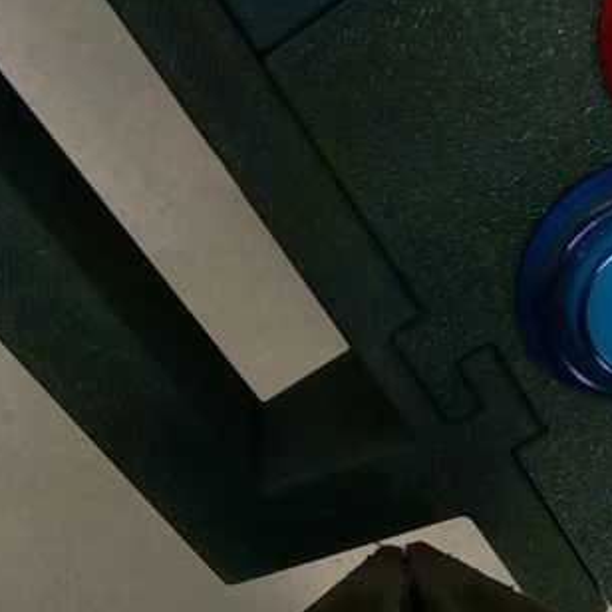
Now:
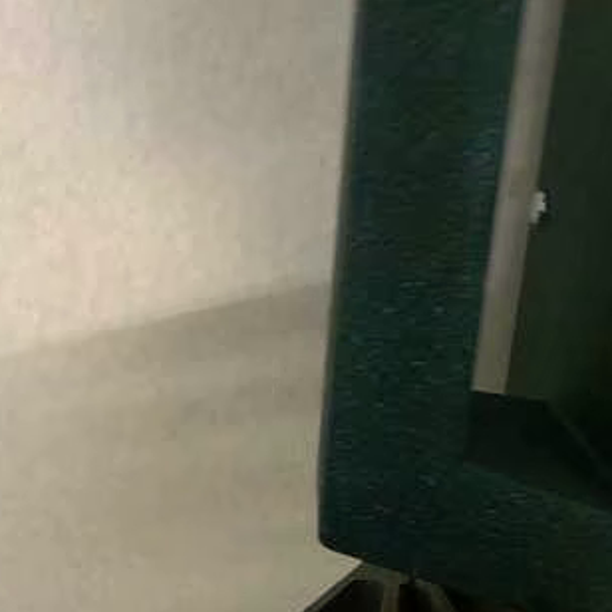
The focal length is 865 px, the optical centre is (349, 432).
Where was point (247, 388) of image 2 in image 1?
out of view
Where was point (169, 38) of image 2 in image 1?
out of view
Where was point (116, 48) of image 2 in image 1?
out of view
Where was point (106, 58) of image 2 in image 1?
out of view
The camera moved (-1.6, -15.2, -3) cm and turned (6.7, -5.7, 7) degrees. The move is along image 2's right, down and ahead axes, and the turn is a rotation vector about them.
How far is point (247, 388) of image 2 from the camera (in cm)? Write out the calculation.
Match in image 1: out of view, so can't triangulate
Depth ~ 18.2 cm
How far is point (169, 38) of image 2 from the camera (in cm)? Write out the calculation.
Match in image 1: out of view, so can't triangulate
Depth ~ 15.9 cm
